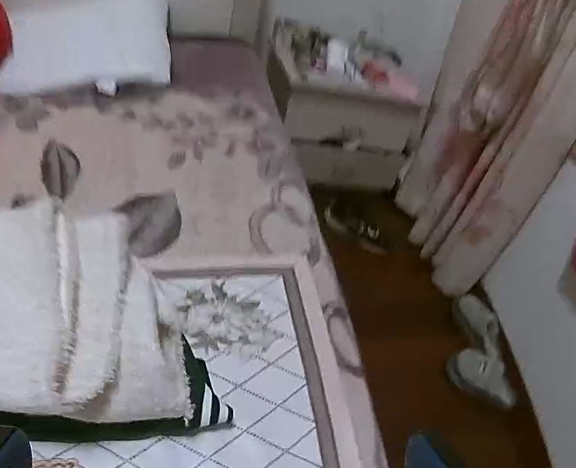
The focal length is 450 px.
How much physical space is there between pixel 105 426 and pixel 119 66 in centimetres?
118.4

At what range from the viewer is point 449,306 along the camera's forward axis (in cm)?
170.9

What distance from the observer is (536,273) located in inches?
54.89

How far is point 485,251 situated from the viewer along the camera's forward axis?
1515mm

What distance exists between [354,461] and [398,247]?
4.392ft

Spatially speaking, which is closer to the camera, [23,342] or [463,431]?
[23,342]

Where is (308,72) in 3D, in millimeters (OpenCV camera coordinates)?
(91, -618, 1649)

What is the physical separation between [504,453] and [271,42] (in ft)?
5.697

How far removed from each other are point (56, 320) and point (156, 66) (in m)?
1.118

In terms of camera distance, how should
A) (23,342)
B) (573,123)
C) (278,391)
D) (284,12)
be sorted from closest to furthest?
(23,342) < (278,391) < (573,123) < (284,12)

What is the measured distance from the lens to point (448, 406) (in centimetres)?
138.7

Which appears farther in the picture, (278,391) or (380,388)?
(380,388)

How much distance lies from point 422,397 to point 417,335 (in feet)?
0.824

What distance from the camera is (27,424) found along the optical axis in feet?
1.740

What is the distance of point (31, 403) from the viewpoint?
1.451 feet

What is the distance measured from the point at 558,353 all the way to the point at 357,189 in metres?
1.054

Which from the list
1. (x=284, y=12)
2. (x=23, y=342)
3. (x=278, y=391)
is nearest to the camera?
(x=23, y=342)

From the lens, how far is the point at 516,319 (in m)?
1.472

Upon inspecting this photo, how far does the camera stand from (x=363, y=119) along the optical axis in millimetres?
1689

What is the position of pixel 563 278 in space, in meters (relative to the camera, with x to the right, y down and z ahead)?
(0.909, 0.108, 1.278)

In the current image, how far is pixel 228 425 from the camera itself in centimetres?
63.6

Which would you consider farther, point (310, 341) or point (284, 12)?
point (284, 12)

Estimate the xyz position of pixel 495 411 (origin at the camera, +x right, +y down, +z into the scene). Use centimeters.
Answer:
(76.5, 59.2, 140.5)
